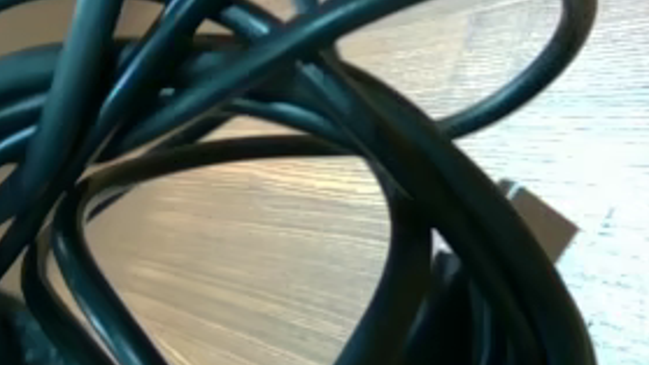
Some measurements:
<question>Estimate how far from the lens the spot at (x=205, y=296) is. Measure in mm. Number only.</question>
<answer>488</answer>
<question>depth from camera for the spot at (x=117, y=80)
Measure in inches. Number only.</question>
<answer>3.3</answer>
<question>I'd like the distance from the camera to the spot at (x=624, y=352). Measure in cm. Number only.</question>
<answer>25.3</answer>
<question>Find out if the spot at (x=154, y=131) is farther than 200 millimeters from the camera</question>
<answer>no</answer>
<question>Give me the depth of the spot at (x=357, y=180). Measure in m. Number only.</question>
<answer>0.401</answer>
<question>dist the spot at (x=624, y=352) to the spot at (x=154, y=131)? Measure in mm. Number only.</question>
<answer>211</answer>
